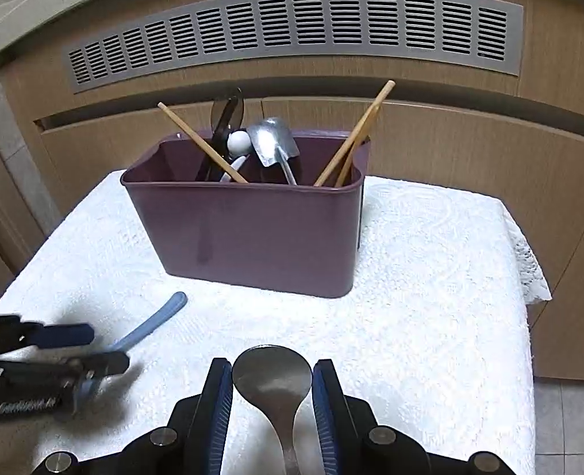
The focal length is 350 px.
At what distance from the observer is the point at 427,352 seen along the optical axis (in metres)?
0.233

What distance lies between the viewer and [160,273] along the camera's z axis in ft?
1.059

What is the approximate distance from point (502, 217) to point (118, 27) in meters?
0.515

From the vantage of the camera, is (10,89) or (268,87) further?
(10,89)

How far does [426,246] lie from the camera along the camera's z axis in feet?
1.041

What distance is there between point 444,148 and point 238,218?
0.854 feet

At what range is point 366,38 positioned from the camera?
0.317 meters

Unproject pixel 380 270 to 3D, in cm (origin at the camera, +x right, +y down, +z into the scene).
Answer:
(7.6, 2.8, 29.9)

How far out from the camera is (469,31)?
27.8 centimetres

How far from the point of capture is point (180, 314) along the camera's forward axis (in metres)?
0.283

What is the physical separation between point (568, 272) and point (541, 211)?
0.130 meters

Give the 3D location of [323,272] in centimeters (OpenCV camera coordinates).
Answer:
(2.3, 2.6, 26.4)

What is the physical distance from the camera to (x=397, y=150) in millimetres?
392

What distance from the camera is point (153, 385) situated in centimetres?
23.2

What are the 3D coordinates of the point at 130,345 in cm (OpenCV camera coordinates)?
(-13.3, 8.7, 26.0)

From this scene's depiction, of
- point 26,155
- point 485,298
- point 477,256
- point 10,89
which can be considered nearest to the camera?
point 485,298

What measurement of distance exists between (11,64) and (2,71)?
0.120 ft

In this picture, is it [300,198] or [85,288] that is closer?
[300,198]

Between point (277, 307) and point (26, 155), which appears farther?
point (26, 155)

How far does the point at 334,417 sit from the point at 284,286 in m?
0.203

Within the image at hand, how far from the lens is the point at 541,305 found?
1.519 feet

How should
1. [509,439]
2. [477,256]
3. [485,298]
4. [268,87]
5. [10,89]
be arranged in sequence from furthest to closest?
[10,89]
[268,87]
[477,256]
[485,298]
[509,439]
